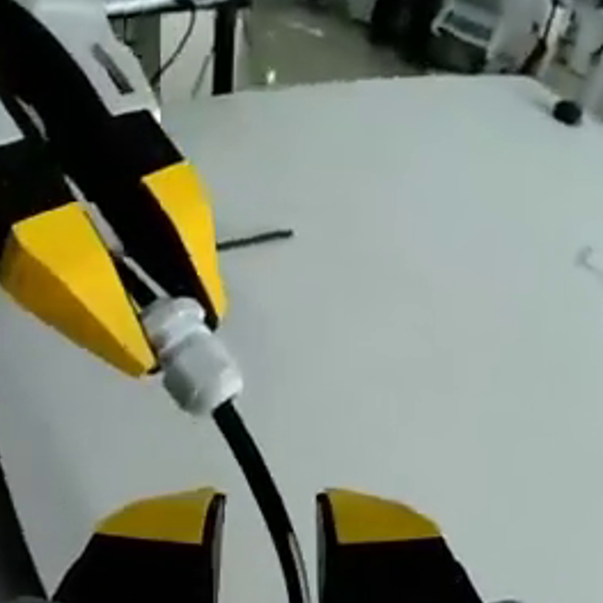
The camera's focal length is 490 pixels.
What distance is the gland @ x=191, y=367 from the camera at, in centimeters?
11.9
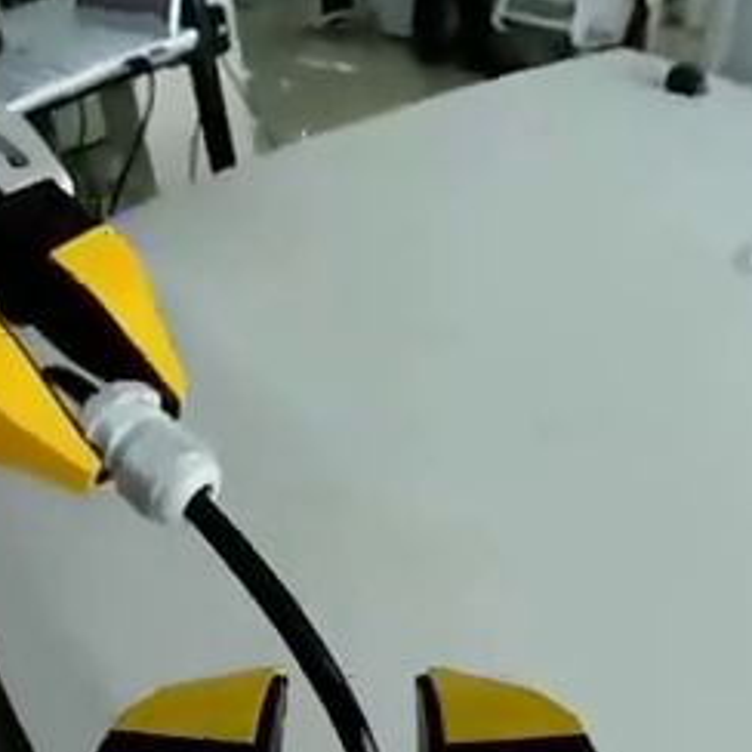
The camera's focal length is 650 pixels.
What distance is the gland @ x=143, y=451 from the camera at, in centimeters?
11.4
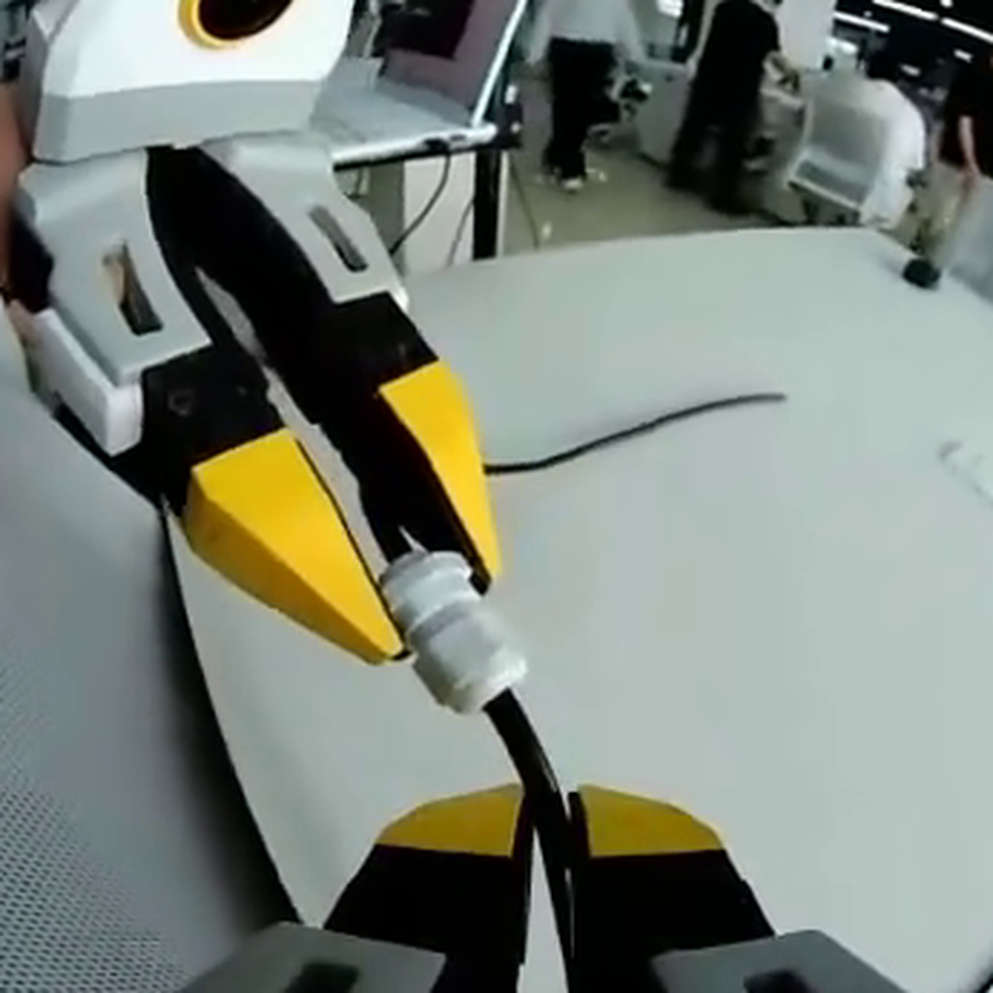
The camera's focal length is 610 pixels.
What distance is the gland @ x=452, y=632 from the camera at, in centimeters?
11.0
